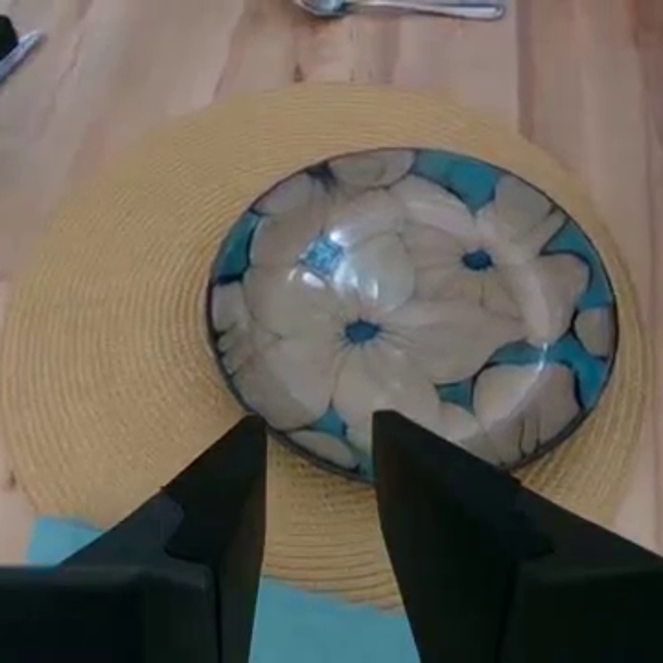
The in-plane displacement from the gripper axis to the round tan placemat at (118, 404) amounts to 0.093 m left and 0.093 m down.
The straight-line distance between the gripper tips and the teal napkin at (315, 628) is 0.178 m.
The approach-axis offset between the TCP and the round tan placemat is 0.204 m.
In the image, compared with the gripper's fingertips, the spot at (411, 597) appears lower.
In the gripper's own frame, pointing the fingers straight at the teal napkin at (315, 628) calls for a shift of 0.011 m right and 0.148 m down.
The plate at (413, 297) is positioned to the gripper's right.
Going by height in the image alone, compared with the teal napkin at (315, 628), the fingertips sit higher.
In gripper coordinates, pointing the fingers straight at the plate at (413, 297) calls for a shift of 0.073 m right and 0.038 m down.
